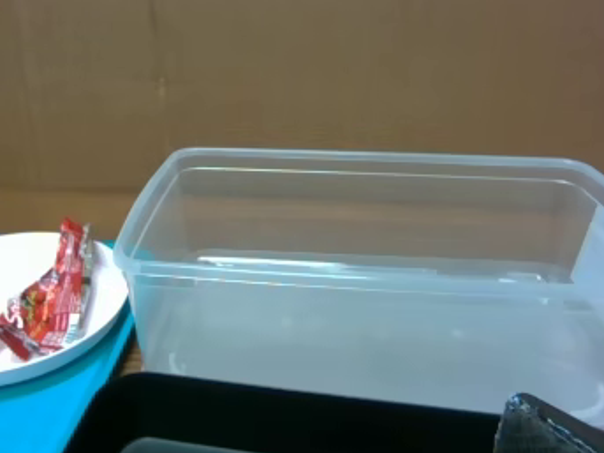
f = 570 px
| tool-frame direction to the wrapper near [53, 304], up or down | Down |
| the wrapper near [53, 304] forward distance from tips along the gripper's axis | 27.4 cm |
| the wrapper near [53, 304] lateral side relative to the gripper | Left |
